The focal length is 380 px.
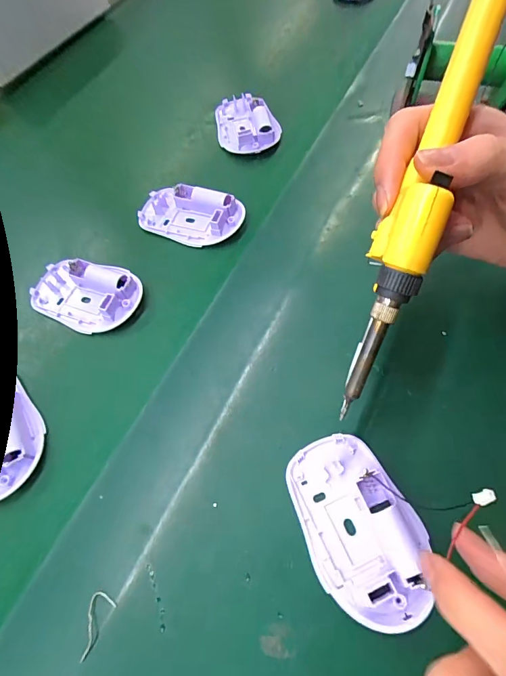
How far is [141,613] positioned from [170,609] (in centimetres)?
1.6

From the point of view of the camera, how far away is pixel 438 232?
6.40 inches

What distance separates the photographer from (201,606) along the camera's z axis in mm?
204

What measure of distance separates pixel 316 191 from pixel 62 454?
0.955ft

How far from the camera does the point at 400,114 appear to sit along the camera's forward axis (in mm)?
187

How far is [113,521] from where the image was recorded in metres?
0.225

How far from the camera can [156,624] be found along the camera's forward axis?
0.201 m

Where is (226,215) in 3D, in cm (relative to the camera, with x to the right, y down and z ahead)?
(-2.3, -10.5, 32.6)

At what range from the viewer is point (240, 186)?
37.0cm

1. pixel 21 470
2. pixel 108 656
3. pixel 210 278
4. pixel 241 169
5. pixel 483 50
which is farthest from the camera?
pixel 241 169

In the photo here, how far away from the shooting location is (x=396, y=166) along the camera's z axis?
184mm

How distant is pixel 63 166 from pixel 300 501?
0.686 m

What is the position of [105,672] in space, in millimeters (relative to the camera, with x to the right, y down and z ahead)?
(-76, 172, 195)

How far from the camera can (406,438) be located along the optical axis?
23.8 cm

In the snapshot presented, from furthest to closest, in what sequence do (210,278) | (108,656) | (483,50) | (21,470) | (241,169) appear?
(241,169)
(210,278)
(21,470)
(108,656)
(483,50)

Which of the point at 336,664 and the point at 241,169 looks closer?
the point at 336,664

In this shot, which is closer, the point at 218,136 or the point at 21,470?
the point at 21,470

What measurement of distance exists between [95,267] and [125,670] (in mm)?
258

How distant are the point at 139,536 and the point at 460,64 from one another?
296 millimetres

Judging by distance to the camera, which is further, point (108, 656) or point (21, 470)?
point (21, 470)

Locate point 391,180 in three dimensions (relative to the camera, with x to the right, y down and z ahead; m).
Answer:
(0.067, -0.076, 0.184)

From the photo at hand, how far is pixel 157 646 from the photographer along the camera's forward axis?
7.78 inches

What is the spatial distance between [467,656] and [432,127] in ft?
0.718
